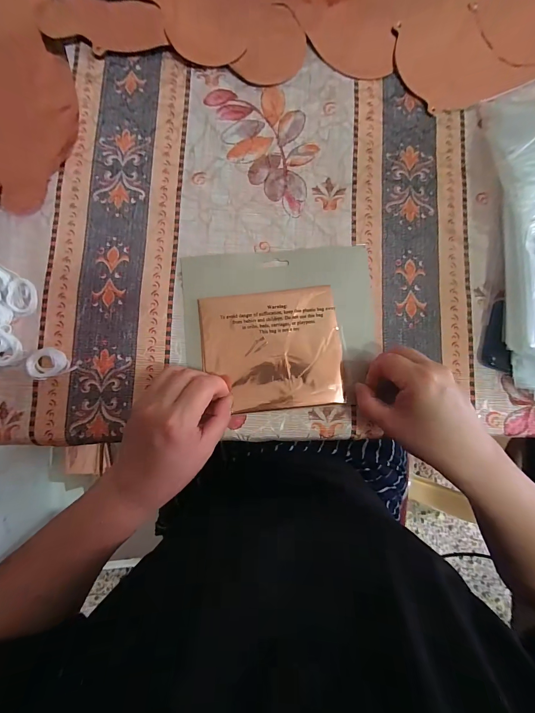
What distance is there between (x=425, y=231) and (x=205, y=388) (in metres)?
0.289

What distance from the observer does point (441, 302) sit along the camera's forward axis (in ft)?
1.046

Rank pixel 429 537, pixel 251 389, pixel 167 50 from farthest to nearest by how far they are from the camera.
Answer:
pixel 429 537
pixel 167 50
pixel 251 389

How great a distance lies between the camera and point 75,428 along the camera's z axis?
28.3cm

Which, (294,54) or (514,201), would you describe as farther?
(294,54)

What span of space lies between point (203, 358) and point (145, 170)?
0.214 m

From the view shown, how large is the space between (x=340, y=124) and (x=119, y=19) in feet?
0.882

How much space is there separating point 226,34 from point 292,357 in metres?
0.372

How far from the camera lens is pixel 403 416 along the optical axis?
247 mm

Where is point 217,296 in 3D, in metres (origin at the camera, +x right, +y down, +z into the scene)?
(-0.052, -0.062, 0.307)

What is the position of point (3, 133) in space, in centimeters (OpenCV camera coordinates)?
(-27.3, -23.0, 30.5)

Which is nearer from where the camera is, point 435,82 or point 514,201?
point 514,201

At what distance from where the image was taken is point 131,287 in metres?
0.303

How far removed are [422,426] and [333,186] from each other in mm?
263

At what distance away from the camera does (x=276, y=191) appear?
12.76 inches

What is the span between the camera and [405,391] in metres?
0.244

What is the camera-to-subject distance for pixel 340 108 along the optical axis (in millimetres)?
339

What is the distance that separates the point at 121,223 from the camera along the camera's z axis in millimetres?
311

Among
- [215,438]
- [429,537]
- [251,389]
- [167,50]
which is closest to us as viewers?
[215,438]

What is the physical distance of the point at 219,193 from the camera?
321 millimetres

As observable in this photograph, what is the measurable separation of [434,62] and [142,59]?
331 millimetres

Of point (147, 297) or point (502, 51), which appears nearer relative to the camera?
point (147, 297)

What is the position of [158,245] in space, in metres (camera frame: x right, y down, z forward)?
(-0.115, -0.116, 0.311)
